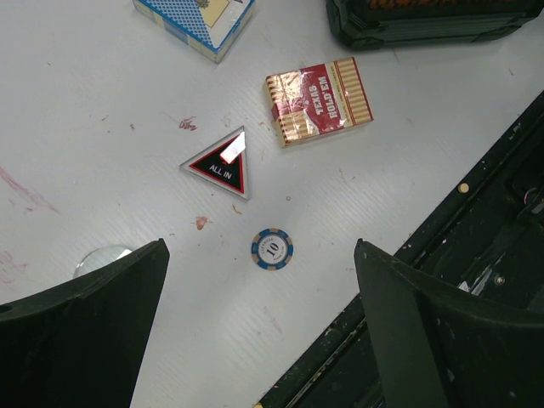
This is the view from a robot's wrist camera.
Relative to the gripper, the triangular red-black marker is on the left.
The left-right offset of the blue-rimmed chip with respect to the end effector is 0.6 centimeters to the right.
